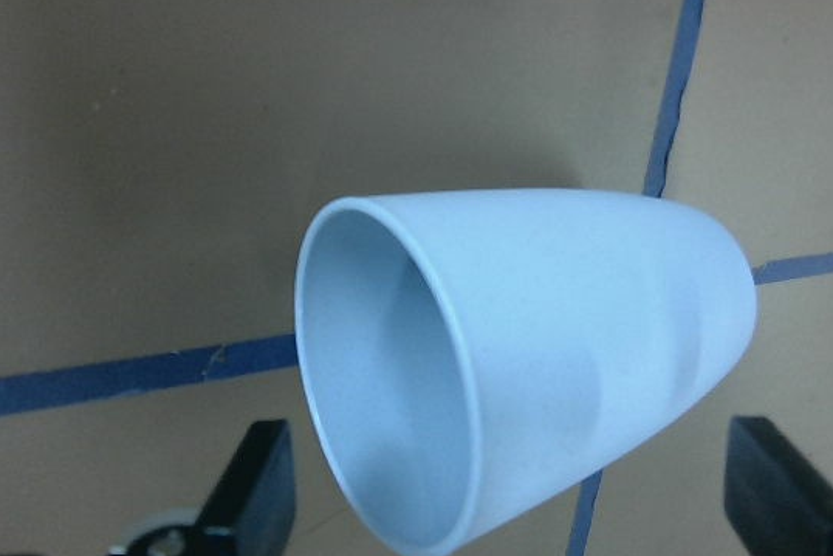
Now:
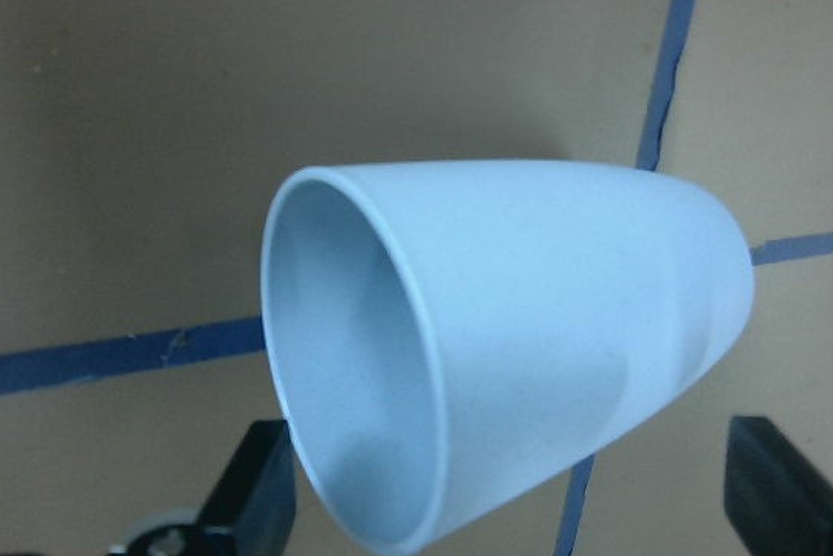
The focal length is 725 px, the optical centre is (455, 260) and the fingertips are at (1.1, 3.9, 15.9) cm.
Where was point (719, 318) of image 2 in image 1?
[722, 336]
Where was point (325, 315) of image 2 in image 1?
[354, 333]
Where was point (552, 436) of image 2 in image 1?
[573, 447]
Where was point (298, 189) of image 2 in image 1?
[334, 217]
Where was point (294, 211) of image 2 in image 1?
[328, 237]
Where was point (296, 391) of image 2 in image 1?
[326, 404]
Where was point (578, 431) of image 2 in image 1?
[595, 442]
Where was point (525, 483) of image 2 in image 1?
[549, 492]
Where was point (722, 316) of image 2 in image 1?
[725, 334]
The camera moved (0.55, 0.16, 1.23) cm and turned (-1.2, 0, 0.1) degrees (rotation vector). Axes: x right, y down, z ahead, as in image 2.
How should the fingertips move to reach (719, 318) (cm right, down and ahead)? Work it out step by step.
In image 1: (722, 336)
Lens distortion: small
With the camera's turn undone = (722, 336) rotated by (1.2, 0, -0.1) degrees = (722, 320)
Parallax in x = 722 - 719 = 3 px, too small to triangulate
Estimated depth ≈ 18.1 cm
Right of the camera = (x - centre x) · depth / focal length = (719 - 455) · 18.1 / 725 = 6.6 cm
Down from the camera = (y - centre y) · depth / focal length = (318 - 260) · 18.1 / 725 = 1.4 cm
From the fingertips = (right, down, depth) - fingertips = (6.6, 1.4, 18.1) - (1.1, 3.9, 15.9) = (5.5, -2.5, 2.2) cm
Between the fingers? no
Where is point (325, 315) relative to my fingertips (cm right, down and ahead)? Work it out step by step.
In image 1: (354, 333)
Lens distortion: small
With the camera's turn undone = (354, 333) rotated by (1.2, 0, -0.1) degrees = (354, 318)
Parallax in x = 354 - 325 = 29 px
Pixels from centre = 354 - 455 = -101 px
Depth = (focal length · move right - pixels from centre · move ahead) / parallax = (725 · 0.55 - (-101) · 1.23) / 29 = (398.75 - (-124.23)) / 29 = 522.98 / 29 = 18.0 cm
Right of the camera = (x - centre x) · depth / focal length = (325 - 455) · 18.0 / 725 = -3.2 cm
Down from the camera = (y - centre y) · depth / focal length = (315 - 260) · 18.0 / 725 = 1.4 cm
From the fingertips = (right, down, depth) - fingertips = (-3.2, 1.4, 18.0) - (1.1, 3.9, 15.9) = (-4.3, -2.5, 2.1) cm
Between the fingers? no
